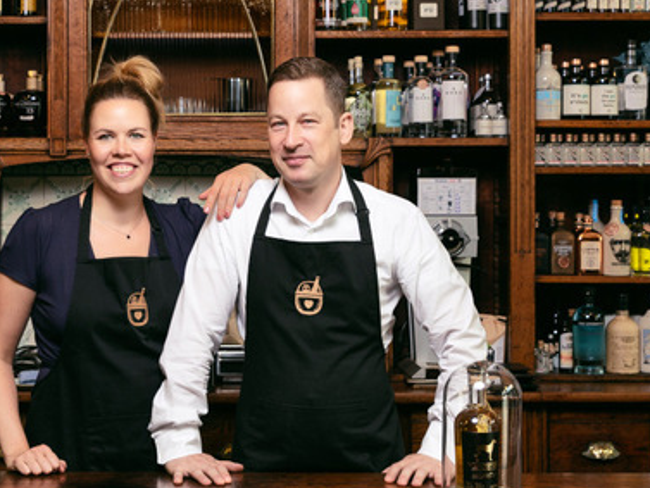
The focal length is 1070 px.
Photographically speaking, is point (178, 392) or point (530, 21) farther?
point (530, 21)

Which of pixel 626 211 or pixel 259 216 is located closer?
pixel 259 216

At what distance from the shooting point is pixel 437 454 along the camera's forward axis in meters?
1.95

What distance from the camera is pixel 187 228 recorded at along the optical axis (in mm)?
2421

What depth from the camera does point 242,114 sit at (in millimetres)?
3488

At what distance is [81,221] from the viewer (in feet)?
7.52

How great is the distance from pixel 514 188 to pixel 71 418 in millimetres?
1819

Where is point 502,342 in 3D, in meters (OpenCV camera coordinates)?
(0.56, 0.31, 3.53)

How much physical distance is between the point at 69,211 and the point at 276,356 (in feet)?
1.83

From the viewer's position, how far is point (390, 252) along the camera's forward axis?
7.33 ft

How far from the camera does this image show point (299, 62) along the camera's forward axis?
2071mm

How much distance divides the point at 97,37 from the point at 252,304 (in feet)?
5.19

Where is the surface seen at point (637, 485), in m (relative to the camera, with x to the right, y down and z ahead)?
(0.53, 0.41, 1.93)

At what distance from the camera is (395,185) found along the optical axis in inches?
153

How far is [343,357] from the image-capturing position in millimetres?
2191

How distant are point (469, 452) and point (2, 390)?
93 cm

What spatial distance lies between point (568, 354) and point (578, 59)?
1.01m

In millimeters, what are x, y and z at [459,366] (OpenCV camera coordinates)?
(248, 226, 2059)

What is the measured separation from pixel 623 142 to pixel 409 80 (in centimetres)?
75

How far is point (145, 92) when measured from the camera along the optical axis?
7.17 ft

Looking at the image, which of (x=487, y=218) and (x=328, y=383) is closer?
(x=328, y=383)
